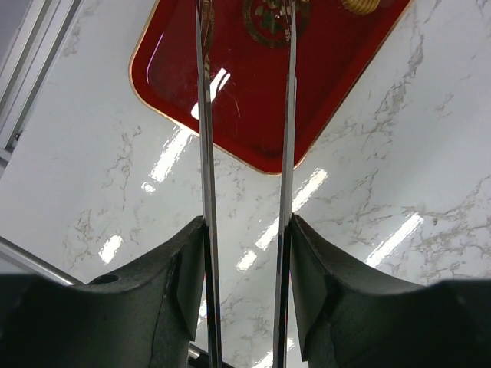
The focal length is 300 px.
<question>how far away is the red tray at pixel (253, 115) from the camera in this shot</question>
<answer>27 centimeters</answer>
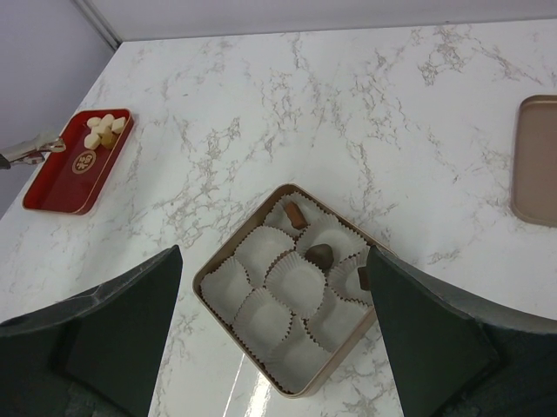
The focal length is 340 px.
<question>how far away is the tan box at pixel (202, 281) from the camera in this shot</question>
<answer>42 centimeters</answer>
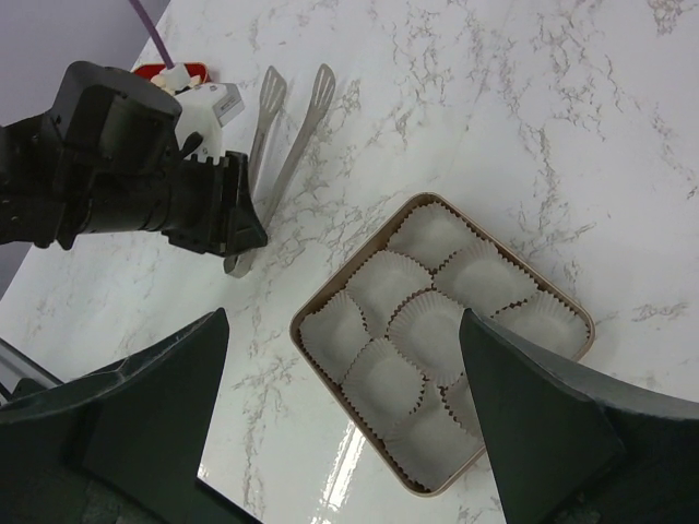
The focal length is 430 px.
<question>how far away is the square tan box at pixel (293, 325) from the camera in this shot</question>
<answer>38 centimeters</answer>
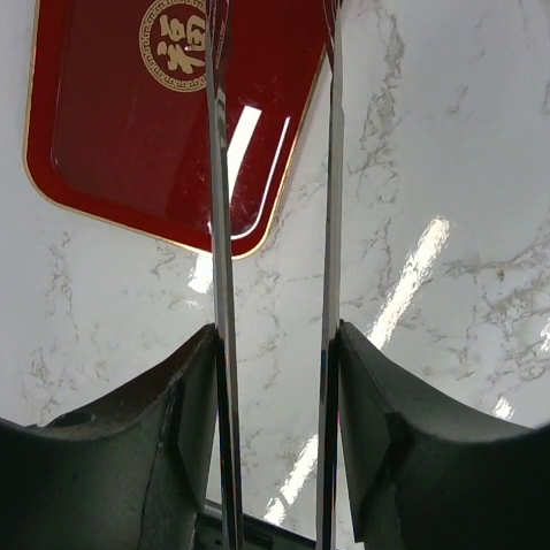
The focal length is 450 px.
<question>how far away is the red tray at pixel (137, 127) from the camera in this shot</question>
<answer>29 centimeters</answer>
